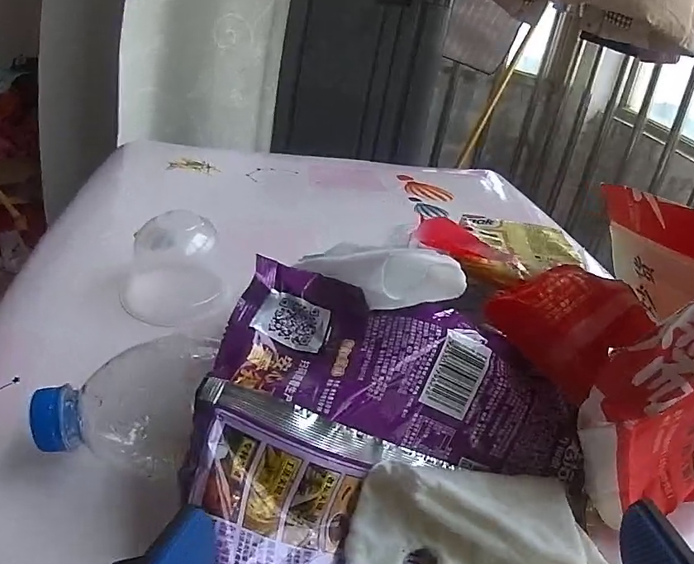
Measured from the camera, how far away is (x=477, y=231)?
309 mm

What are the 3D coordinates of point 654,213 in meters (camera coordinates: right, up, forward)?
(0.157, 0.042, 0.229)

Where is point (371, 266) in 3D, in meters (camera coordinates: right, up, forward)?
(0.010, 0.007, 0.220)

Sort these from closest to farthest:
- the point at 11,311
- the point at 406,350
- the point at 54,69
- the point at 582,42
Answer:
1. the point at 406,350
2. the point at 11,311
3. the point at 54,69
4. the point at 582,42

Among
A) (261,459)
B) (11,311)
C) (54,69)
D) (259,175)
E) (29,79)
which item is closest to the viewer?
(261,459)

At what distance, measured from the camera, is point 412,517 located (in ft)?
0.583

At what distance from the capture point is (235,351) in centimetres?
20.4

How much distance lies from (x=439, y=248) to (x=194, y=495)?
0.171 metres

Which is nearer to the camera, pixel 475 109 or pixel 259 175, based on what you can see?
pixel 259 175

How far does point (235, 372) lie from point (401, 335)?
70mm

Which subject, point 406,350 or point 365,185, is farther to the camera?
point 365,185

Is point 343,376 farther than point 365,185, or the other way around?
point 365,185

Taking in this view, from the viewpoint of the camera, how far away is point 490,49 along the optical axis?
132.3 centimetres

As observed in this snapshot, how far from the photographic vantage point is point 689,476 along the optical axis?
201mm

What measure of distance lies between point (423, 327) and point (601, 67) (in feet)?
5.094

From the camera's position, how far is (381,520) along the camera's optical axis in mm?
178

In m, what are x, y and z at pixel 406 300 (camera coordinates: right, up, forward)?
(0.025, -0.007, 0.209)

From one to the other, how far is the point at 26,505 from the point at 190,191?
0.384 meters

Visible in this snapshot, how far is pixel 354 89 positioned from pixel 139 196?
2.031ft

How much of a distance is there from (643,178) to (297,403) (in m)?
1.327

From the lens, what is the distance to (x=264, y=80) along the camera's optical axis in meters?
0.904

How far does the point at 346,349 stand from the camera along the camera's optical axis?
8.22 inches

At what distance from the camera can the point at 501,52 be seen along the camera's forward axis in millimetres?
1325
